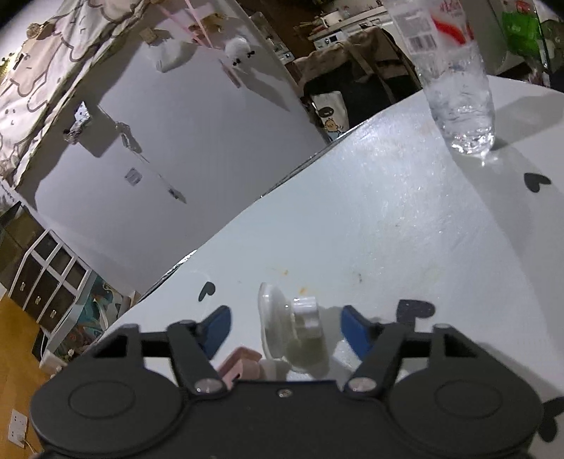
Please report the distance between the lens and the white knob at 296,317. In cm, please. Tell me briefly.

It's 15.7 centimeters away.

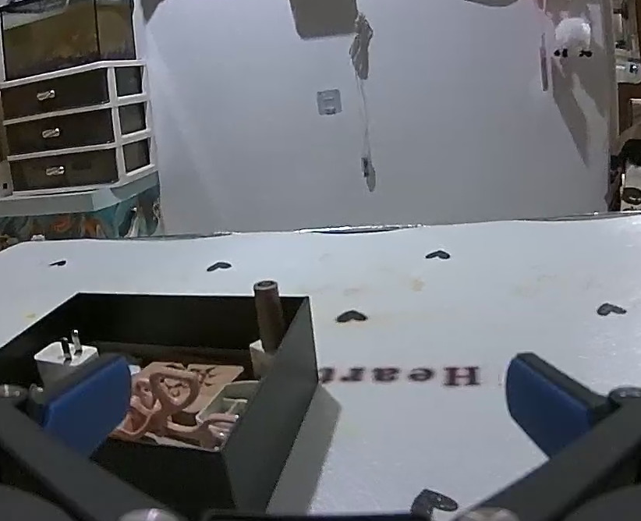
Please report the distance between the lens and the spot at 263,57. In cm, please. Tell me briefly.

It's 130.9 centimeters away.

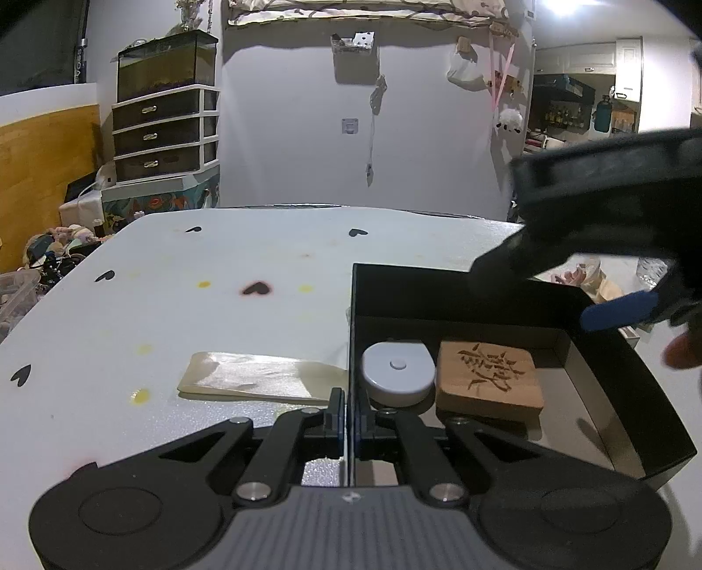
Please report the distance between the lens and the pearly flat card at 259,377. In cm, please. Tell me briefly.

It's 21.8 centimeters away.

